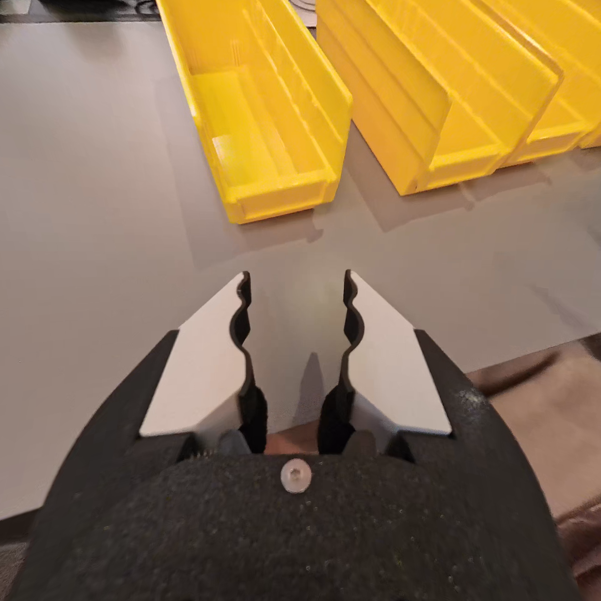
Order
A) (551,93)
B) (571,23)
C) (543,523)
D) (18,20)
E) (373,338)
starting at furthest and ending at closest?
(18,20) → (571,23) → (551,93) → (373,338) → (543,523)

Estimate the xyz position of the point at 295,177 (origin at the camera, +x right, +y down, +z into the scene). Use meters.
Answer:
(-0.004, -0.100, 0.205)

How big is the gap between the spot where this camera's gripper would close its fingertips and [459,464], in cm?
11.5

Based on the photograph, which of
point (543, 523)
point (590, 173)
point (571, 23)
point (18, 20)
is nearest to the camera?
point (543, 523)

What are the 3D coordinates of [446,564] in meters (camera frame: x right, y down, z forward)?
(0.023, 0.041, 0.040)

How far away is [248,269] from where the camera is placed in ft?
0.748

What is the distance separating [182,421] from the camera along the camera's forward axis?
63 millimetres

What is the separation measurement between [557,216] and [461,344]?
212 millimetres

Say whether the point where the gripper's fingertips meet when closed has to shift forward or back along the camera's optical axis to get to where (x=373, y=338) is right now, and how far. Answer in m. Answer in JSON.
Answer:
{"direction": "back", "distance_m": 0.063}

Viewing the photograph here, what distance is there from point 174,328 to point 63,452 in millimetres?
101

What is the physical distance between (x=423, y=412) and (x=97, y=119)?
1.352ft

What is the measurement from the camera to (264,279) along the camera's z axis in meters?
0.225

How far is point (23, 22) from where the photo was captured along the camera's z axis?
345mm

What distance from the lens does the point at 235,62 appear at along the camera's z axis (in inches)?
13.39

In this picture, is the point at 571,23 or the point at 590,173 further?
the point at 590,173

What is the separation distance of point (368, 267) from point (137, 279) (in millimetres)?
206

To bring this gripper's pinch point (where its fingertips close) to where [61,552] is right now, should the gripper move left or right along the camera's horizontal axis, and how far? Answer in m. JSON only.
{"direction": "left", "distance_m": 0.041}

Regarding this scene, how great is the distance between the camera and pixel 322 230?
0.823 ft

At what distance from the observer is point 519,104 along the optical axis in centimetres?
22.4

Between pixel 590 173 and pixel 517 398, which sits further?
pixel 590 173

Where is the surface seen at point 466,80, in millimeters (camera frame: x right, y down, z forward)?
(169, -224, 258)

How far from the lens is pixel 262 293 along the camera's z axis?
22.0 centimetres

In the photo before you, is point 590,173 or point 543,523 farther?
point 590,173

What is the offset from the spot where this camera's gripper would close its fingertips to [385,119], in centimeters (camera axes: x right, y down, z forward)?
(8.6, -16.9, 10.3)

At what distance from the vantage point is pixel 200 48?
0.318 m

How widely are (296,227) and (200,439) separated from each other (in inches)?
8.52

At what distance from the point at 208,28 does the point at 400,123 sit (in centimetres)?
27.1
